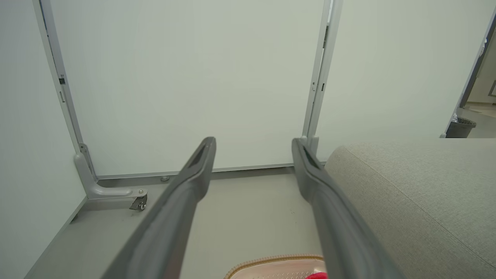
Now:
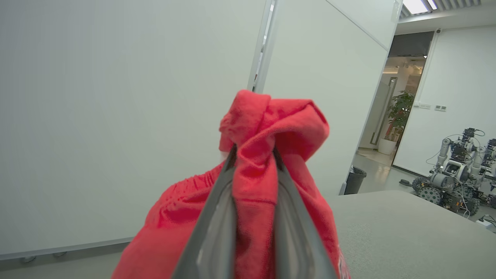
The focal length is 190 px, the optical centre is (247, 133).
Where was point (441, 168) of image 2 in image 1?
out of view
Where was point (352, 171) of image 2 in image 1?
[455, 121]
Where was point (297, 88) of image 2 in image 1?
[379, 20]
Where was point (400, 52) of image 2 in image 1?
out of view
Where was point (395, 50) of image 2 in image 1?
out of view
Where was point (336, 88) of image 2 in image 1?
[433, 14]
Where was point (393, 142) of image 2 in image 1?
out of view
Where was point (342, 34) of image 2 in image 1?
out of view
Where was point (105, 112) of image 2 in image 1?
[201, 66]
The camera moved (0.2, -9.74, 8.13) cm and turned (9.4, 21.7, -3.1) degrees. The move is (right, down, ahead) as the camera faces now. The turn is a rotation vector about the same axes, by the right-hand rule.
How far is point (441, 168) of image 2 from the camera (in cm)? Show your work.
In image 1: out of view, so can't triangulate
Depth by eye ≈ 212.2 cm
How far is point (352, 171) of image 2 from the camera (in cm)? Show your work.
In image 1: (455, 121)
Lens distortion: too large to triangulate
Depth by eye ≈ 152.5 cm
